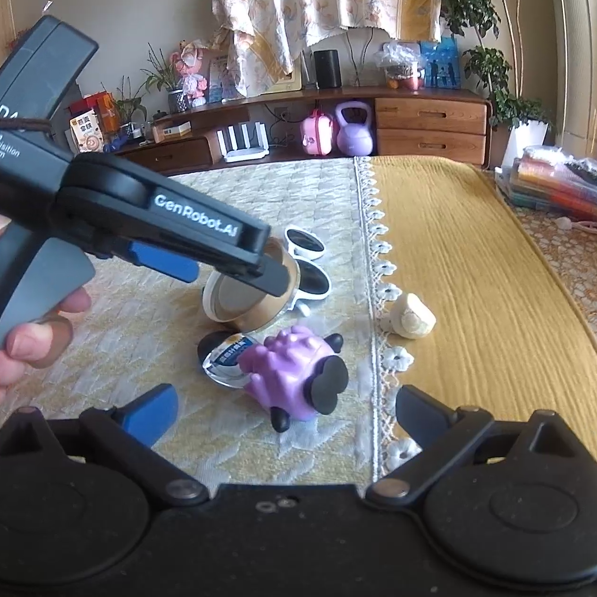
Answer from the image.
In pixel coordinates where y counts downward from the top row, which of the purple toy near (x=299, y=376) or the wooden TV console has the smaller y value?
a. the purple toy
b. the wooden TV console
b
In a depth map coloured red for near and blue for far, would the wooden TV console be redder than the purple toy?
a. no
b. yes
a
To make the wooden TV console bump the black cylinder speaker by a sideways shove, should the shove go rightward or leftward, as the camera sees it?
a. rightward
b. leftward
b
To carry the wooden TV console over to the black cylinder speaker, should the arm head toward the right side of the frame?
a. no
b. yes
a
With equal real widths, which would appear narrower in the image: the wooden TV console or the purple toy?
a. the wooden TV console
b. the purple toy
a
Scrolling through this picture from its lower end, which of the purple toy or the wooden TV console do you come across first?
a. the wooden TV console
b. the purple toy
b
